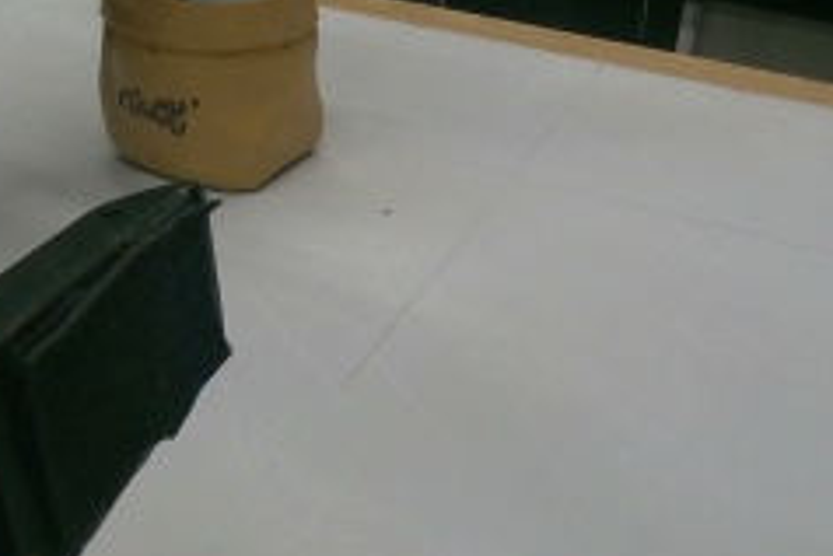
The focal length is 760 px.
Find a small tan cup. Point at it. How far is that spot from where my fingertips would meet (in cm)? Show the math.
Where the fingertips would meet: pixel (580, 233), depth ~ 11.2 cm
Small tan cup: pixel (208, 92), depth ~ 27.2 cm
Ahead = object depth - fingertip depth = 27.2 - 11.2 = 16.0 cm
Right of the fingertips ~ -12.1 cm
Down from the fingertips ~ -4.1 cm
Straight-line distance = sqrt(ahead**2 + right**2 + down**2) = sqrt(16.0**2 + (-12.1)**2 + (-4.1)**2) = 20.5 cm
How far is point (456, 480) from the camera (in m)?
0.189
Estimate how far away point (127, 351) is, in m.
0.070
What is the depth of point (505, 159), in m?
0.337
